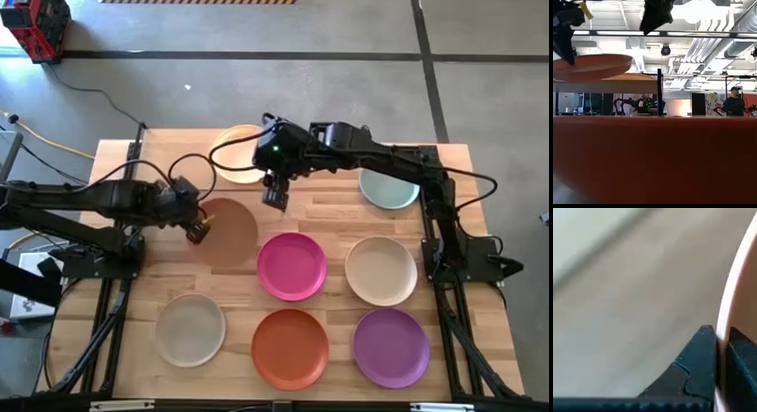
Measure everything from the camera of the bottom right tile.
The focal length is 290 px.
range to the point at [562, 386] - 29.0 centimetres
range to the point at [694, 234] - 29.4 centimetres
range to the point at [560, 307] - 30.3 centimetres
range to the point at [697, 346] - 8.7 centimetres
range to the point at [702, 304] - 28.2 centimetres
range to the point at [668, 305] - 28.7 centimetres
